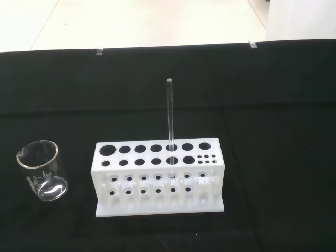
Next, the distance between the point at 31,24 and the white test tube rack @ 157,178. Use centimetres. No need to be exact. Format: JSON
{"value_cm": 251}
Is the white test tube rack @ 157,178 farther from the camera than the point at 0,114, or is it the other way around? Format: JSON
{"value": "point at 0,114"}
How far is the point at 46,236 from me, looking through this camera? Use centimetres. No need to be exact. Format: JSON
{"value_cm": 55}
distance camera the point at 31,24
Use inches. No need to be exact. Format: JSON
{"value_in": 103}
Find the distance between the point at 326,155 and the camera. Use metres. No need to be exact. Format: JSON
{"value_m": 0.68}
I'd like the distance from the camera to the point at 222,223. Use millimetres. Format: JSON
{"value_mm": 560}
